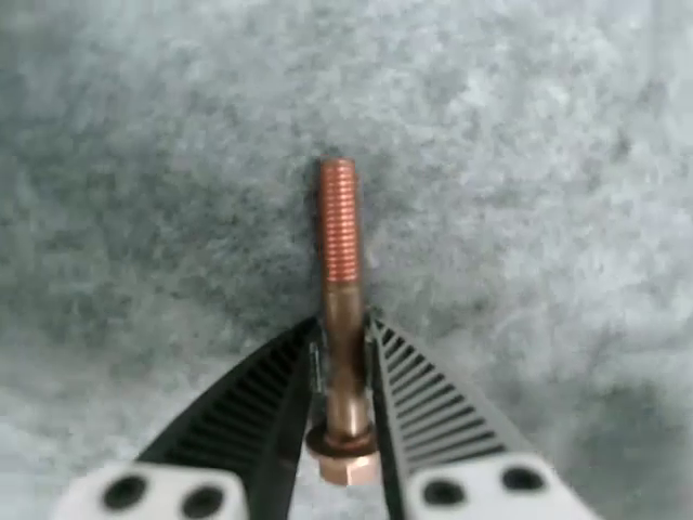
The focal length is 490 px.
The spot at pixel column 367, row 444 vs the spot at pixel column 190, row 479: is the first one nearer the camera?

Nope.

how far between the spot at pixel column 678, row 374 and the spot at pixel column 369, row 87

5 inches.

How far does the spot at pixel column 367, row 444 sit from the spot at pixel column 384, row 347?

1 inch.

